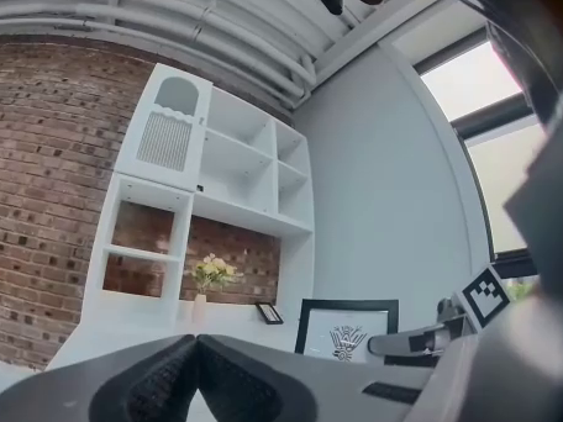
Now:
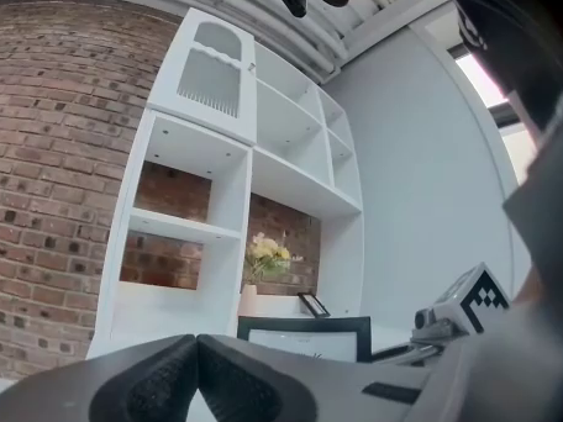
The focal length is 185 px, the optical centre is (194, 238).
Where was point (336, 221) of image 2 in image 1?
[292, 240]
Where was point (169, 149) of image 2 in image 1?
[136, 195]
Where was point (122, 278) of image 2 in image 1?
[105, 287]
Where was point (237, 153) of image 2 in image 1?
[184, 197]
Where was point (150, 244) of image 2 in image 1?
[126, 263]
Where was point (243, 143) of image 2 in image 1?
[187, 191]
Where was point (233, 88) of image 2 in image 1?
[184, 143]
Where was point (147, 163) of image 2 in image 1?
[123, 202]
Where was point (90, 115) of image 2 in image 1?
[81, 160]
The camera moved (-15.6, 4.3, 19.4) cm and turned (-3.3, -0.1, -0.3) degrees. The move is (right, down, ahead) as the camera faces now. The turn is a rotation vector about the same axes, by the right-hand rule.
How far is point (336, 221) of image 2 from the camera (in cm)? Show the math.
Same point in image 1: (292, 240)
Lens distortion: too large to triangulate
Depth ≈ 82.2 cm
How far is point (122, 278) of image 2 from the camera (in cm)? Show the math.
Same point in image 1: (105, 287)
Lens distortion: too large to triangulate
Depth ≈ 60.2 cm
